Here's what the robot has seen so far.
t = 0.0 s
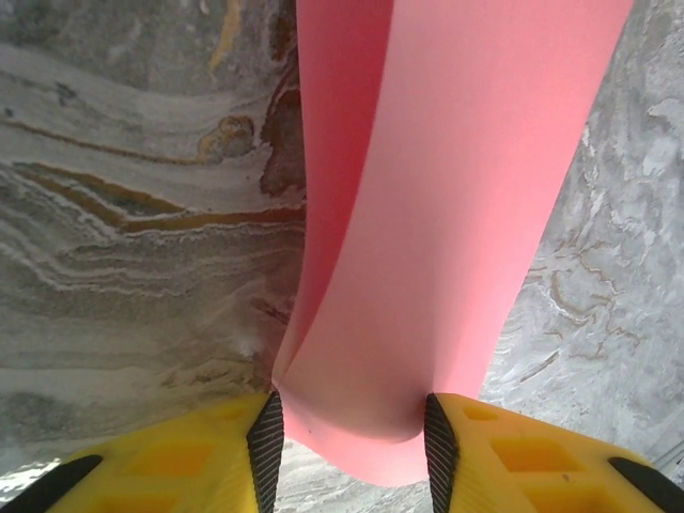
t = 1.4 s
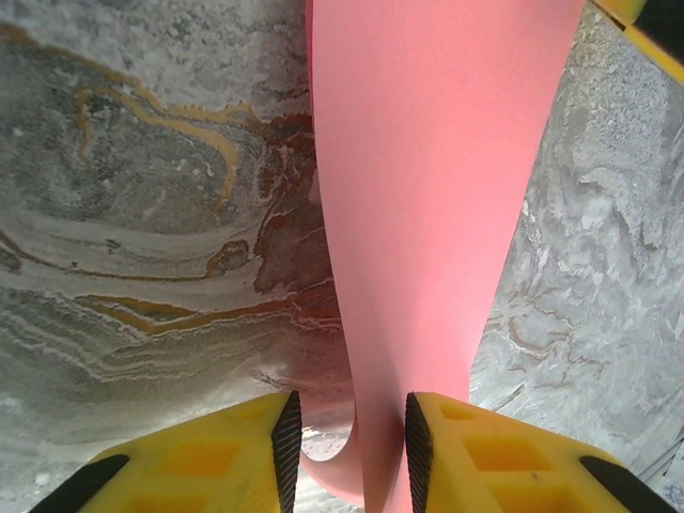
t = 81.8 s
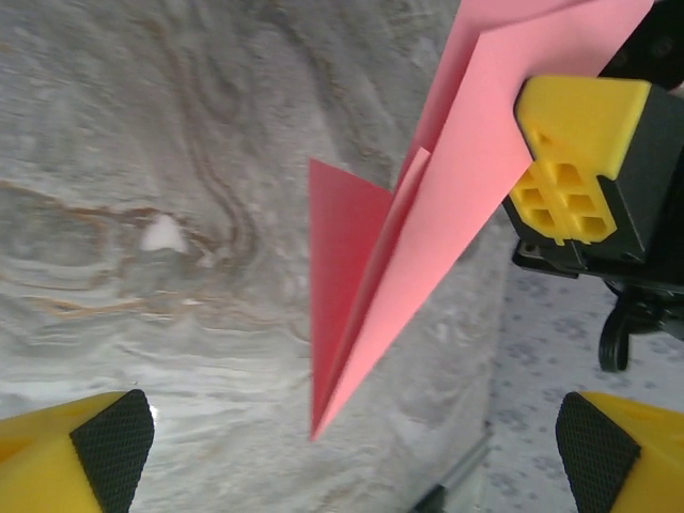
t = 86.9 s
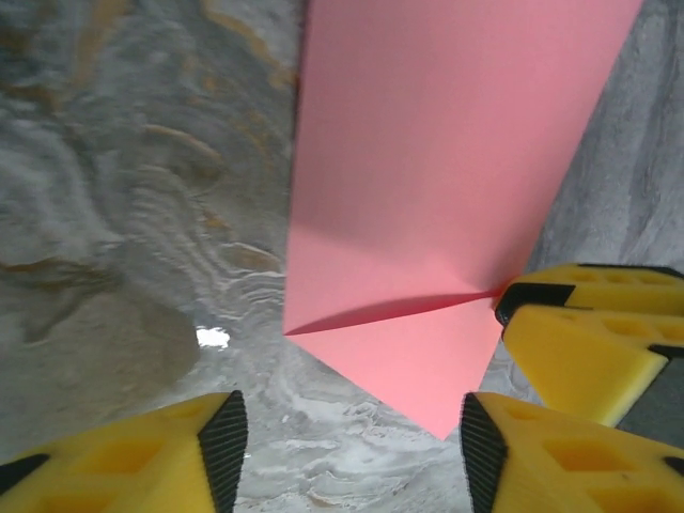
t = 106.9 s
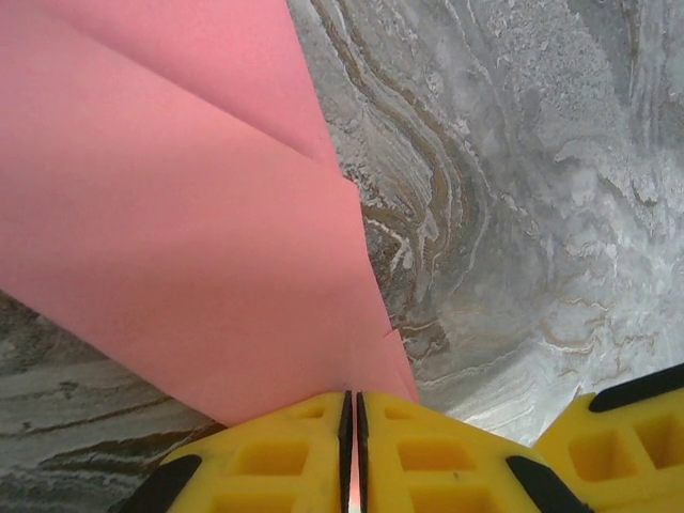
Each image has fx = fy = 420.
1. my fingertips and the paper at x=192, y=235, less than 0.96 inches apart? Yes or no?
No.
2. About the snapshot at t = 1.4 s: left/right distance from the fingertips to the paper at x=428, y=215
0.8 inches right.
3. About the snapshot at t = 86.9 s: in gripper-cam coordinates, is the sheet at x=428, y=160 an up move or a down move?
Up.
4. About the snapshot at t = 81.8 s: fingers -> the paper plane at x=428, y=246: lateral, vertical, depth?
0.8 inches right, 0.9 inches up and 1.6 inches forward.
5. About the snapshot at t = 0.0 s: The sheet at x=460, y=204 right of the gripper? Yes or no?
Yes.
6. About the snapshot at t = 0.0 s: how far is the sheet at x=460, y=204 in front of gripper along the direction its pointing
Approx. 1.0 inches.
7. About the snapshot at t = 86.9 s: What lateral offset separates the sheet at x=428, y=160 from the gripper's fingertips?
0.8 inches right.
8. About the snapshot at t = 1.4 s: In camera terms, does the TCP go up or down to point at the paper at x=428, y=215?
Up.
